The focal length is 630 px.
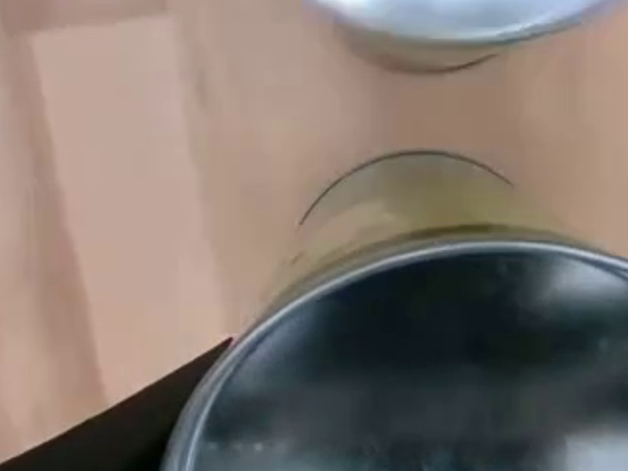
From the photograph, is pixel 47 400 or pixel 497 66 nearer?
pixel 497 66

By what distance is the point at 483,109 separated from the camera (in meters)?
0.170

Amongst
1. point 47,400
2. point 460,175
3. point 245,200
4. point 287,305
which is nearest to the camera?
point 287,305

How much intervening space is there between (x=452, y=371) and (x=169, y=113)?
0.451ft

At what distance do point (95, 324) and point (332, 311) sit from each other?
14.9 centimetres

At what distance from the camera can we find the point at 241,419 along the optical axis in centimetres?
6.7

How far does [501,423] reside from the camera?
66mm

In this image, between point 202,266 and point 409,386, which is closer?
point 409,386

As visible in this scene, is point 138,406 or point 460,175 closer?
point 138,406

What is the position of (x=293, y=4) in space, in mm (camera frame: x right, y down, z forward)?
(-5, -62, 172)

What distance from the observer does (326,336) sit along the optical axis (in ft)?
0.218

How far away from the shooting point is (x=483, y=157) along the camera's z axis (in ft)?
0.566

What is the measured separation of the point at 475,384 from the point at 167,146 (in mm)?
138

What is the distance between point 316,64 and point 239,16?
2.4 cm

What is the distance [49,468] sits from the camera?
0.064 m

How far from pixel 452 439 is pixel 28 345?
0.559 ft

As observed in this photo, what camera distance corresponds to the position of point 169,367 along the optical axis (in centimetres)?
19.8

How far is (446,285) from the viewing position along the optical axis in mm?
65

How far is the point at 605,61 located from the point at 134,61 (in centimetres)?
12.9

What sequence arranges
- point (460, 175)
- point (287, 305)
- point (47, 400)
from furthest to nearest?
point (47, 400) → point (460, 175) → point (287, 305)

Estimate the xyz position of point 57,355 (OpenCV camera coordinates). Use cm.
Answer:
(-7.8, 3.7, 20.2)

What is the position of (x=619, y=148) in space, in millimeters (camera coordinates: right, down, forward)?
(85, -24, 167)

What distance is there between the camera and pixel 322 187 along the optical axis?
18.0 centimetres
